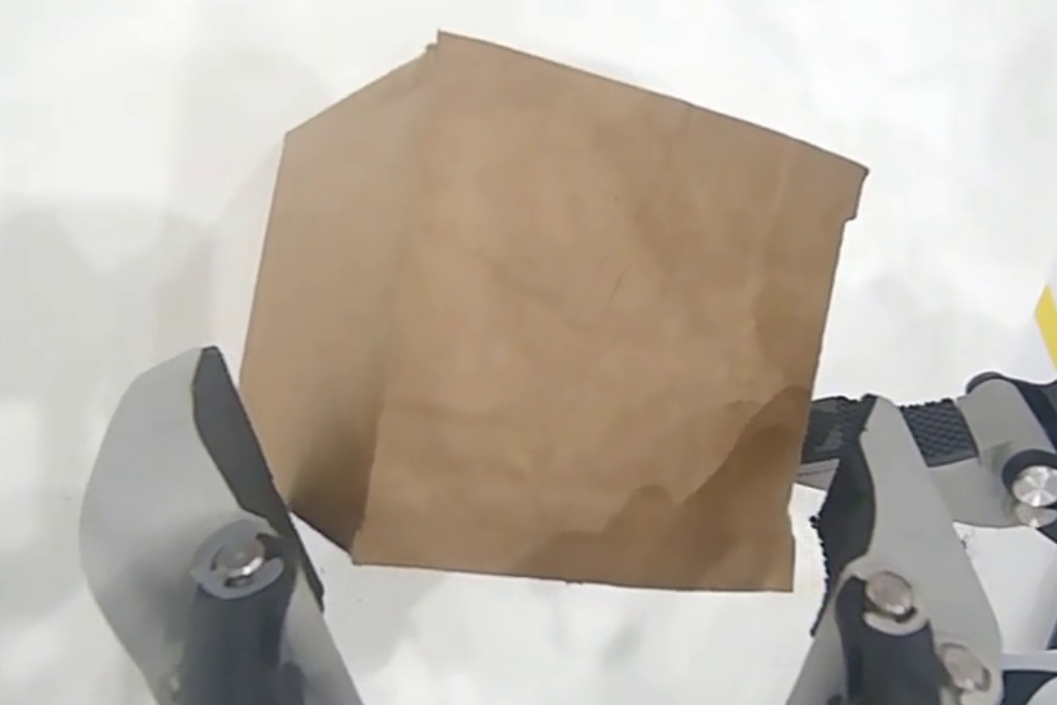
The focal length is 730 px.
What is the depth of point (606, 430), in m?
0.12
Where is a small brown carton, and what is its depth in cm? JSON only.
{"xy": [552, 341], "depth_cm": 11.3}
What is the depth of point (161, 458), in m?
0.09
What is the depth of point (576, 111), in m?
0.11
